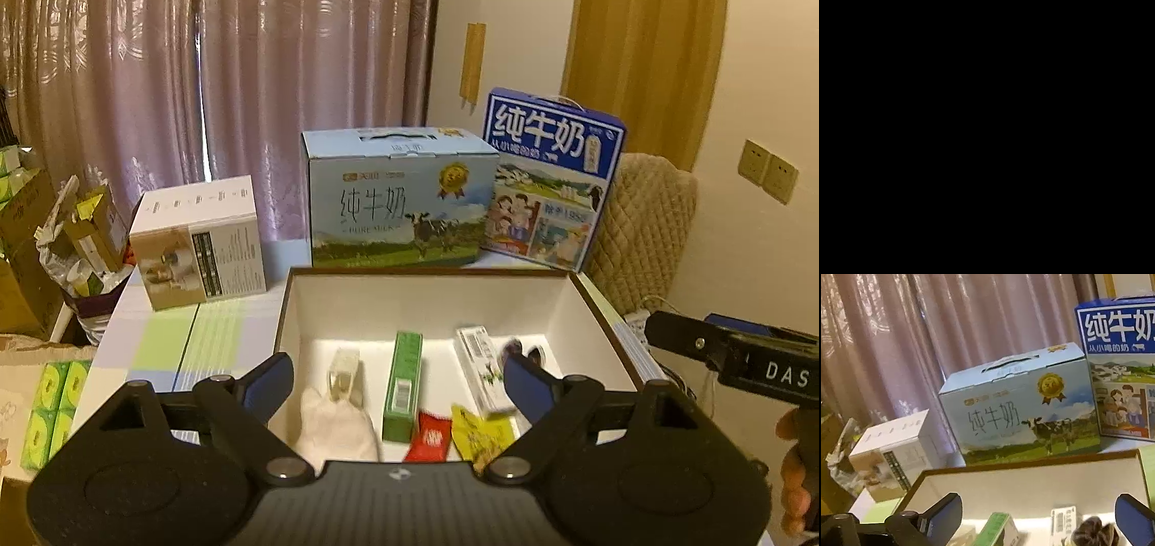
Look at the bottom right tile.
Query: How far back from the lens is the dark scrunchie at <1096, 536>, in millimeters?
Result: The z-distance from the camera to the dark scrunchie at <1096, 536> is 354 millimeters.
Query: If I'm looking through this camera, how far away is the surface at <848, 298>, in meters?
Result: From the viewpoint of this photo, the surface at <848, 298> is 1.508 meters away.
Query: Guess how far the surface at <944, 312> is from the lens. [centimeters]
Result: Along the camera's viewing axis, the surface at <944, 312> is 146.9 centimeters out.
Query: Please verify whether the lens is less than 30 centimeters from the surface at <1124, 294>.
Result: no
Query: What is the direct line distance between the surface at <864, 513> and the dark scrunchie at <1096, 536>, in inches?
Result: The dark scrunchie at <1096, 536> lies at a distance from the surface at <864, 513> of about 20.7 inches.
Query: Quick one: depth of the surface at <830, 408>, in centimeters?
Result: The surface at <830, 408> appears at a camera distance of 183.9 centimeters.
